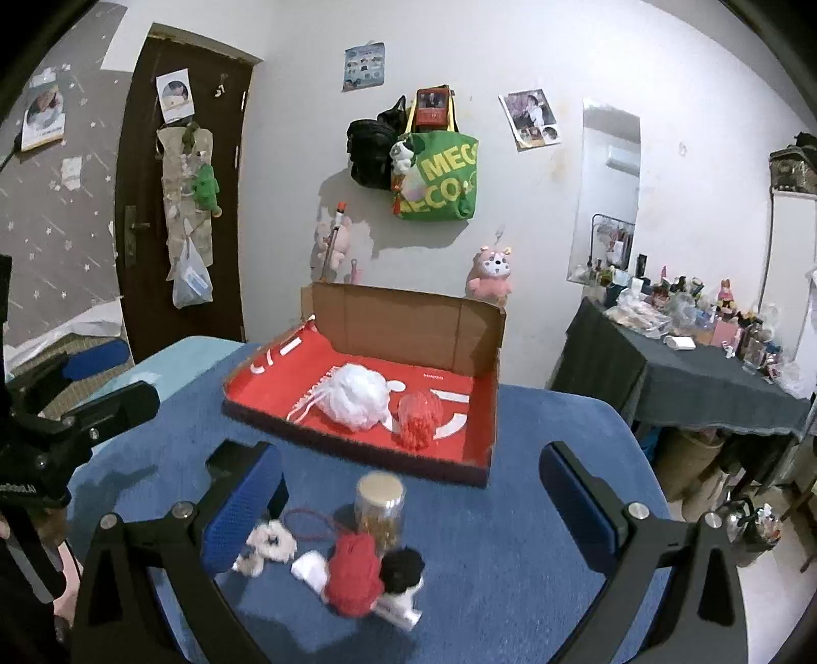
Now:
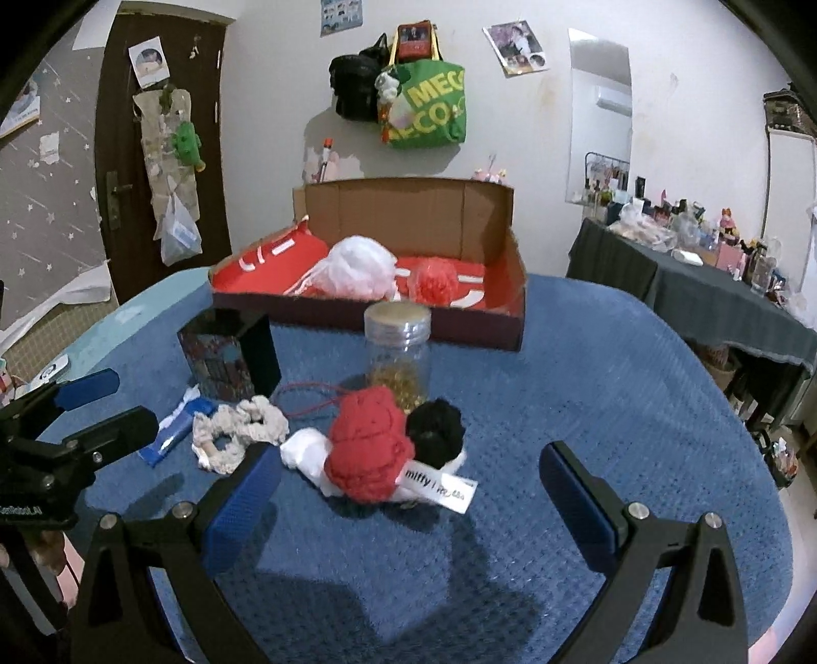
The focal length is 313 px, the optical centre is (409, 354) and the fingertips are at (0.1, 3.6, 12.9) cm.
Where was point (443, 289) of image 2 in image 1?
[427, 428]
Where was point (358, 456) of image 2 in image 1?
[347, 589]
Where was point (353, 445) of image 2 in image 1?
[344, 582]
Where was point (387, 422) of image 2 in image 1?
[367, 570]
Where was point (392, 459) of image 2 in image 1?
[368, 595]
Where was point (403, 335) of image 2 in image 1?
[384, 507]
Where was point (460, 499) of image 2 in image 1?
[409, 622]
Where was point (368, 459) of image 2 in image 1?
[353, 592]
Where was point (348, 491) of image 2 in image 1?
[339, 608]
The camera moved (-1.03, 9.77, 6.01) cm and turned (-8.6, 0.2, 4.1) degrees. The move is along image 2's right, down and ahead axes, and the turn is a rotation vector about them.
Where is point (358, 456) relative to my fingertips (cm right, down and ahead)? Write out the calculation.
Match in image 1: (347, 589)
Lens distortion: too large to triangulate
Estimated depth ~ 13.6 cm
Right of the camera ~ -2.3 cm
Down from the camera ~ 4.6 cm
From the fingertips = (right, down, depth) - fingertips = (-2.3, 4.6, 13.6) - (0.1, 3.6, 12.9) = (-2.4, 1.0, 0.7) cm
If I closed now, would that point be between the fingertips? maybe
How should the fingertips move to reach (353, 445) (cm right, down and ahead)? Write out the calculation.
Match in image 1: (344, 582)
Lens distortion: too large to triangulate
Estimated depth ~ 14.0 cm
Right of the camera ~ -2.6 cm
Down from the camera ~ 4.2 cm
From the fingertips = (right, down, depth) - fingertips = (-2.6, 4.2, 14.0) - (0.1, 3.6, 12.9) = (-2.7, 0.6, 1.1) cm
If I closed now, would that point be between the fingertips? maybe
